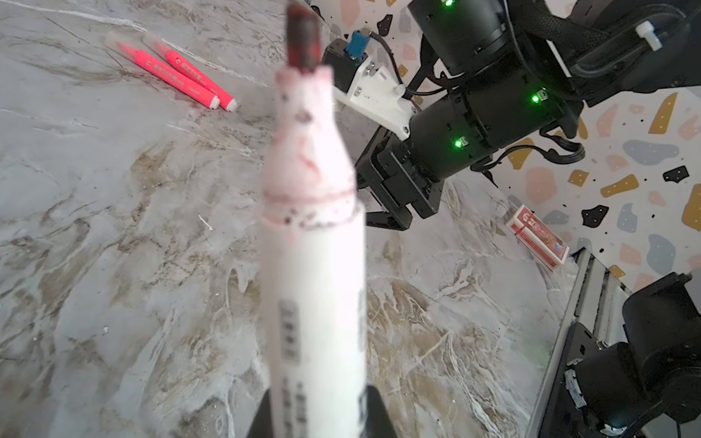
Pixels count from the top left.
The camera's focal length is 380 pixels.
how far away is the surface at [514, 430] from the small red card box near [536, 236]
~0.291 m
The surface at [171, 88]: more than 1 m from the lens or not?
No
What is the distance between the surface at [57, 22] and the surface at [576, 407], measured point to point?
~0.654 m
Camera distance of the surface at [6, 290]?
~0.226 m
Estimate the camera's range to the small red card box near [536, 236].
~0.582 m
From the camera, how far is the surface at [100, 76]?
~0.364 m
Is it the case that the surface at [86, 221] is closer to the camera than the surface at [576, 407]?
Yes
The surface at [6, 290] and the surface at [86, 221]: distance?
~0.064 m
